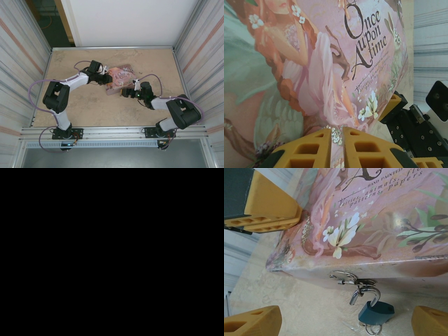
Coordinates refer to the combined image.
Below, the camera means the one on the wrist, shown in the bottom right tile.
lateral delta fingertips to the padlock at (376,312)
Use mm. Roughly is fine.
25 right
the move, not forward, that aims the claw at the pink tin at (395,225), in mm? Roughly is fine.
23 right, then 54 up
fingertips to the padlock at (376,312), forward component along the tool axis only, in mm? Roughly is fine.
22
